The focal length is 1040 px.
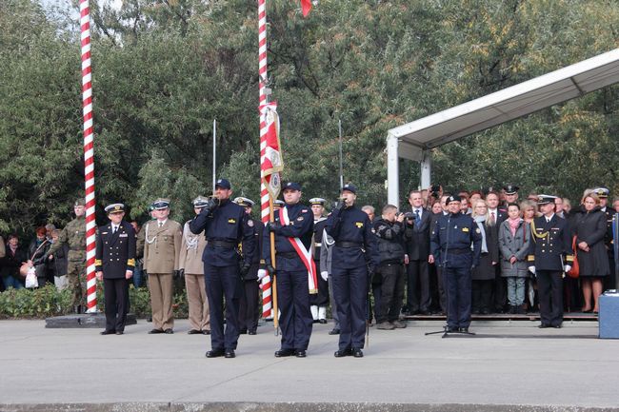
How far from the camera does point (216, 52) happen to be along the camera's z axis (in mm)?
28328

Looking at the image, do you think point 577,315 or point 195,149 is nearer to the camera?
point 577,315

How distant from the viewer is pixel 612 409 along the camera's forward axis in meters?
8.18

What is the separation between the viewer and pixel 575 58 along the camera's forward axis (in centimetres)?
2700

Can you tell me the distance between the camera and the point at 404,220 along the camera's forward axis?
1608cm

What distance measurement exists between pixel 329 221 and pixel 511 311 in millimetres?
5373

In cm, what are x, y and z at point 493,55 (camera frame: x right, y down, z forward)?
(498, -406, 2809)

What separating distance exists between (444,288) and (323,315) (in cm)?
253

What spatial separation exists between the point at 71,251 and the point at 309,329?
7.23 m

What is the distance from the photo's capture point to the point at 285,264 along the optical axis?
12227 mm

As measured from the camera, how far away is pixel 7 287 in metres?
21.9

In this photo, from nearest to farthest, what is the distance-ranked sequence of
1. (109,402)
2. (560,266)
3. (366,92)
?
(109,402), (560,266), (366,92)

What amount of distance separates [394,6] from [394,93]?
10.3ft

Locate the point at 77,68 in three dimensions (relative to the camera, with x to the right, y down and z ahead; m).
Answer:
(-5.87, -3.49, 26.33)

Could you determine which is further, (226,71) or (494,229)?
(226,71)

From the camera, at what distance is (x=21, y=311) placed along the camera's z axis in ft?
63.2

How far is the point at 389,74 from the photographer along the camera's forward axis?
25453mm

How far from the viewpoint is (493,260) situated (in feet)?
53.1

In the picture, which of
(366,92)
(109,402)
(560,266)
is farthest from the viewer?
(366,92)

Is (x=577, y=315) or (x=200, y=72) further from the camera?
(x=200, y=72)

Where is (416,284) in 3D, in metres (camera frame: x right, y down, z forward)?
(1.72, 1.27, 16.73)

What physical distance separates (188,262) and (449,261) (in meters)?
3.92

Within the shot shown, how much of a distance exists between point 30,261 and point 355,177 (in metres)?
8.15
